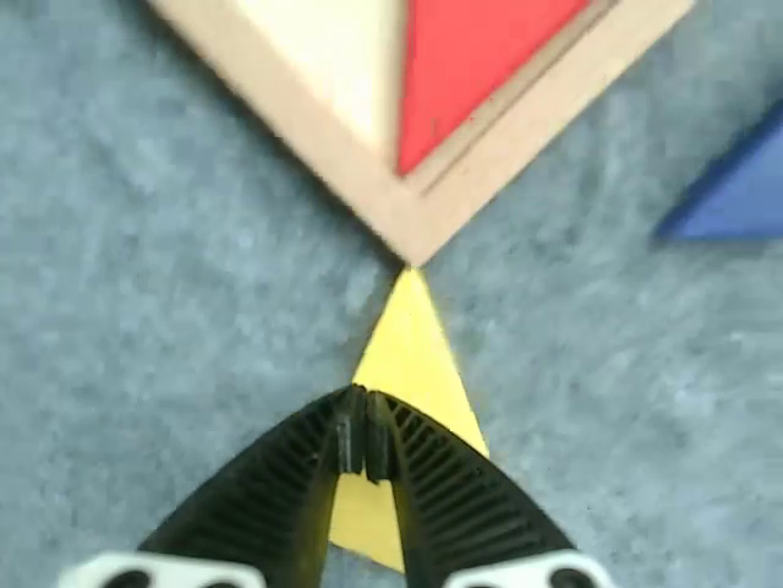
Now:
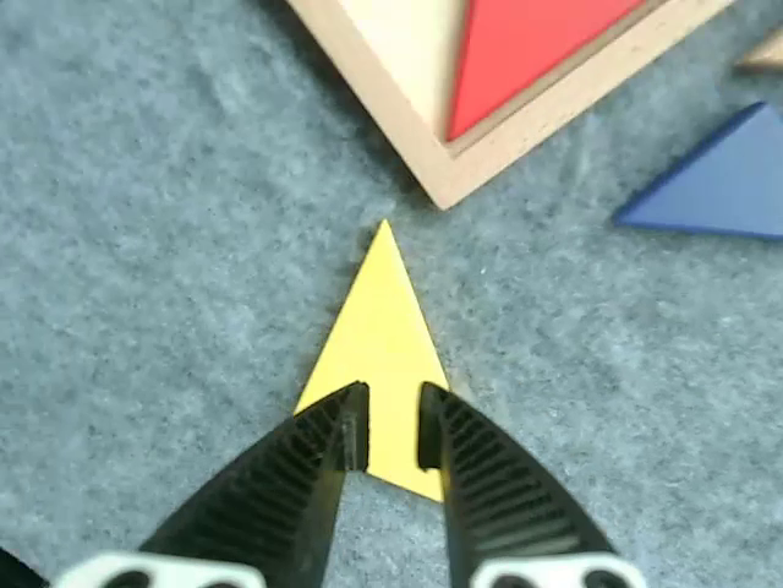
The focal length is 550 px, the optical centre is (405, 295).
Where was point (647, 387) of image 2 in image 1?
[729, 434]
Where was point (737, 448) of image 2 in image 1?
out of view
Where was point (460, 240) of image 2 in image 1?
[451, 293]
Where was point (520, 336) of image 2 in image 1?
[550, 396]
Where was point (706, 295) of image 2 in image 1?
out of view
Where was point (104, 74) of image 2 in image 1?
out of view
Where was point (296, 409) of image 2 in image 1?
hidden
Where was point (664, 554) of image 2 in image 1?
out of view
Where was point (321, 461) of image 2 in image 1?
on the gripper
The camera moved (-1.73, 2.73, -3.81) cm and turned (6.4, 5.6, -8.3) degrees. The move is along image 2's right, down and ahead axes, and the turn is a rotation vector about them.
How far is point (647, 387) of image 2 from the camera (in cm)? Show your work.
Same point in image 1: (729, 434)
Lens distortion: small
With the camera's turn undone = (729, 434) rotated by (-6.4, -5.6, 8.3) degrees = (644, 534)
Parallax in y = 534 - 387 = 147 px
Pixels from centre = 534 - 295 = 239 px
Depth = (focal length × move down - pixels from centre × move ahead) / parallax = (550 × 2.73 - 239 × (-3.81)) / 147 = (1501.5 - (-910.59)) / 147 = 2412.09 / 147 = 16.4 cm
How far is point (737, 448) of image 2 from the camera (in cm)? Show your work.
Same point in image 1: out of view, so can't triangulate
Depth by eye ≈ 16.8 cm
